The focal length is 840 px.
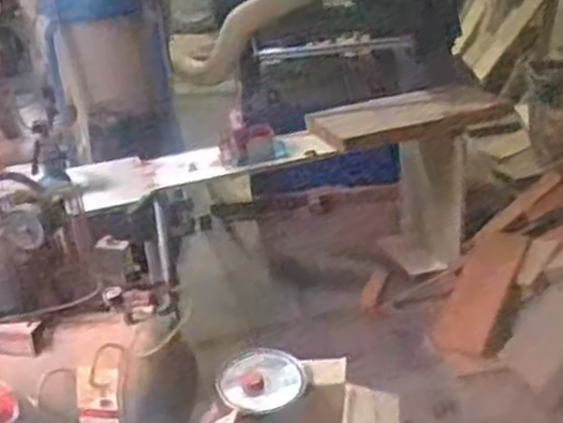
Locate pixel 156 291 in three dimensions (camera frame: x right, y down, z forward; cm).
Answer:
(-31.1, 19.7, 206.0)

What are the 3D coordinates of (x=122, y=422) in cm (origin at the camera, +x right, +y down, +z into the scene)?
(-38.4, 50.8, 200.7)

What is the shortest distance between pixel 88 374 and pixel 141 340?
148 mm

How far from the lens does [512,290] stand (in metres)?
2.712

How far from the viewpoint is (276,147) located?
292.1cm

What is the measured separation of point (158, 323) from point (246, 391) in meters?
0.599

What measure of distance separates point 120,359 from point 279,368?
0.596m

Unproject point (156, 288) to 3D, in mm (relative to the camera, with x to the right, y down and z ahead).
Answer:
(-311, 190, 2063)

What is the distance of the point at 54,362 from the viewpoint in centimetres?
203.6

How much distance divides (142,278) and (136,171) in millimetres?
820

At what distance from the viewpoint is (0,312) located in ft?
6.801

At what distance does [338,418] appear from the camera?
149.0 centimetres

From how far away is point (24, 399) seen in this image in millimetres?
2039

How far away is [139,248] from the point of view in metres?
2.049

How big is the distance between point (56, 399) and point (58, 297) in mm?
247

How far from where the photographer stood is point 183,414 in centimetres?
211.8

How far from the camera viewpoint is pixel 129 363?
2.011m

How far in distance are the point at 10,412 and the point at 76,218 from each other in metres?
0.505
